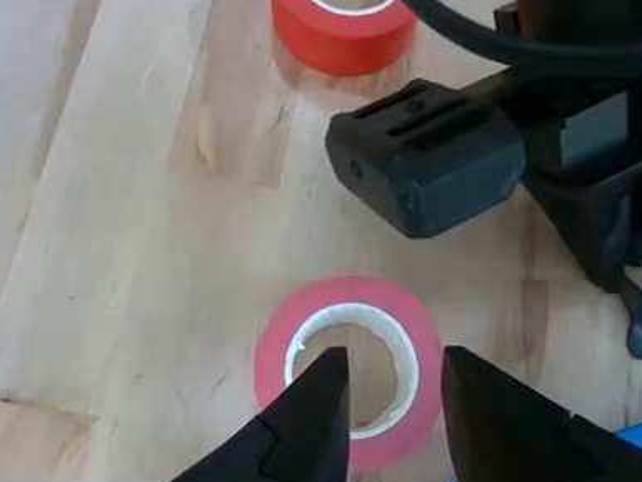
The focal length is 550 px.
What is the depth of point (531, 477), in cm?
7.2
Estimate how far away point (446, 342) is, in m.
0.204
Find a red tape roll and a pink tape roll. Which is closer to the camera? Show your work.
Red tape roll: at (349, 42), depth ≈ 20.9 cm
Pink tape roll: at (349, 301), depth ≈ 17.8 cm
Compare the depths: 17.8 < 20.9
Closer: pink tape roll
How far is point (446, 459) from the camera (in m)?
0.193
